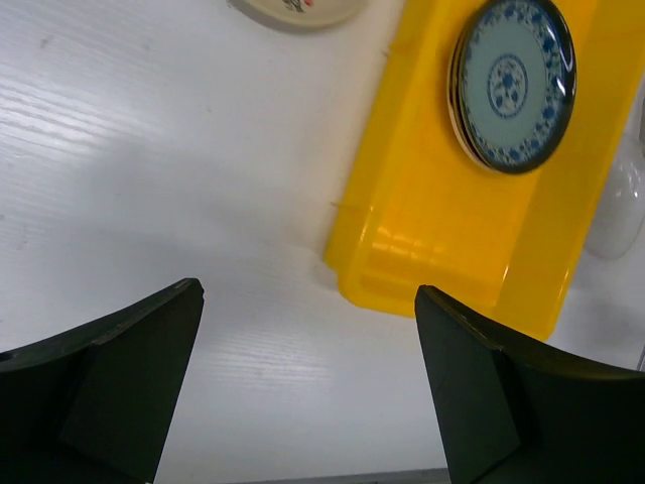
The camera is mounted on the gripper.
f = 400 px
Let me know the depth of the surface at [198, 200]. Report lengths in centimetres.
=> Around 26 centimetres.
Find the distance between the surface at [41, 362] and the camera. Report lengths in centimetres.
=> Estimated at 7 centimetres.
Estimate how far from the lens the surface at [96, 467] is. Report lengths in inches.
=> Maybe 3 inches.
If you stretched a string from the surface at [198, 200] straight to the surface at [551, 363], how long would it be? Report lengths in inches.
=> About 9 inches, straight-line.
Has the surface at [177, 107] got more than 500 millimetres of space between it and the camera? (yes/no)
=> no
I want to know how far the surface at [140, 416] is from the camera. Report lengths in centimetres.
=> The camera is 10 centimetres from the surface at [140, 416].
